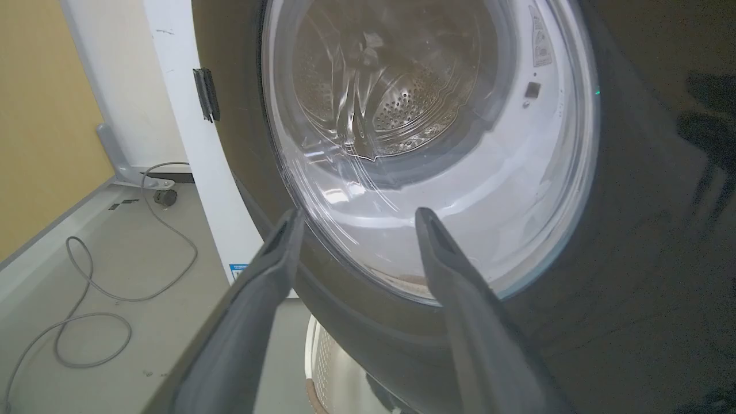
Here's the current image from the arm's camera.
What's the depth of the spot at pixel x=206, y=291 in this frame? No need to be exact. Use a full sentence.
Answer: By my estimate, the spot at pixel x=206, y=291 is 26 inches from the camera.
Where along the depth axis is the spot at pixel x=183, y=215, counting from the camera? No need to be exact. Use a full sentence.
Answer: The camera is separated from the spot at pixel x=183, y=215 by 35 inches.
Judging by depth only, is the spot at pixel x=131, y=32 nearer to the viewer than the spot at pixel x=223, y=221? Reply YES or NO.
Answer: NO
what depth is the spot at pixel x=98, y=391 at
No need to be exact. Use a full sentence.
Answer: The scene depth at the spot at pixel x=98, y=391 is 19 inches.
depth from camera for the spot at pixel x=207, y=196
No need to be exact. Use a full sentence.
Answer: Along the camera's viewing axis, the spot at pixel x=207, y=196 is 18 inches out.
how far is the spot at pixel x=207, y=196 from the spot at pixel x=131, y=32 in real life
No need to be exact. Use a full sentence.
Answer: The 3D distance between the spot at pixel x=131, y=32 and the spot at pixel x=207, y=196 comes to 27 inches.
